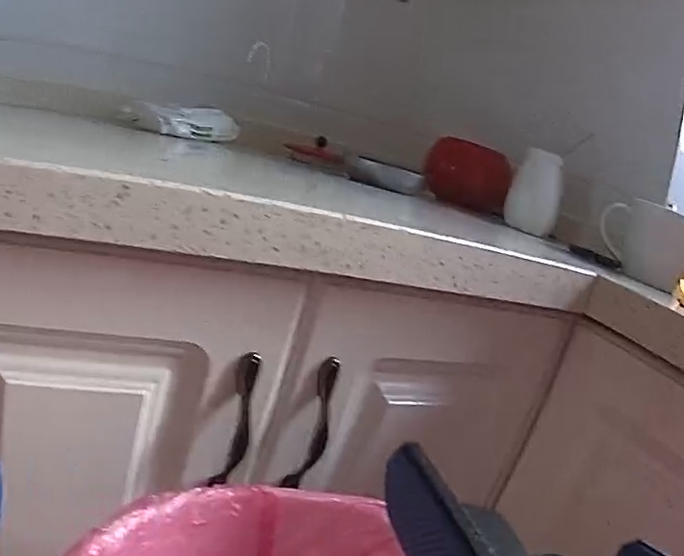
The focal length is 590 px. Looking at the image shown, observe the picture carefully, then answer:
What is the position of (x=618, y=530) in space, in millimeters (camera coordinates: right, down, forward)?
(270, 222, 475)

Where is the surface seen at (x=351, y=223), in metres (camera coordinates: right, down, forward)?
(0.006, -0.034, 0.373)

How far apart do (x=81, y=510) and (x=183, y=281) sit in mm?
194

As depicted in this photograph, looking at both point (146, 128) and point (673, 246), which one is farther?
point (146, 128)

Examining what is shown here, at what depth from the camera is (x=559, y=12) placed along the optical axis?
34.18 inches

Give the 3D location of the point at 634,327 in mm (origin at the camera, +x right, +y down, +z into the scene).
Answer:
(263, 40, 481)

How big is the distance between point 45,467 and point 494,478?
44.9 cm

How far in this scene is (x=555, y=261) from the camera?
1.677 feet

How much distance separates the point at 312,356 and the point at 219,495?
0.170 m

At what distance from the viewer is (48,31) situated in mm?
737

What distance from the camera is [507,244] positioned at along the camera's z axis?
500 millimetres

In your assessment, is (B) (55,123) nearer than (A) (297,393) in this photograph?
No

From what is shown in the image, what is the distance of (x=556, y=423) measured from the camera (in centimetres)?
56.5

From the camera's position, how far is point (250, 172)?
48.3cm

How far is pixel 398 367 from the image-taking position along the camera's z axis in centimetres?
47.5

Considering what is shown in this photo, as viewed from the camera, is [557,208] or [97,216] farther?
[557,208]

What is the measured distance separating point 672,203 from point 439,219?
0.404 metres

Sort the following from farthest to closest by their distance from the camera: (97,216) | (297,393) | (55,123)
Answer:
(55,123), (297,393), (97,216)

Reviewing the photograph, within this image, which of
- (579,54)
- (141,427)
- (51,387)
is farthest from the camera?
(579,54)

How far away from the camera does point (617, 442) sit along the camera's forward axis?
0.497 metres

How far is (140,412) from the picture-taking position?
0.380 meters

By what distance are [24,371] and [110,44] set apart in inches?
24.81

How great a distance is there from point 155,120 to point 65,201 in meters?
0.457
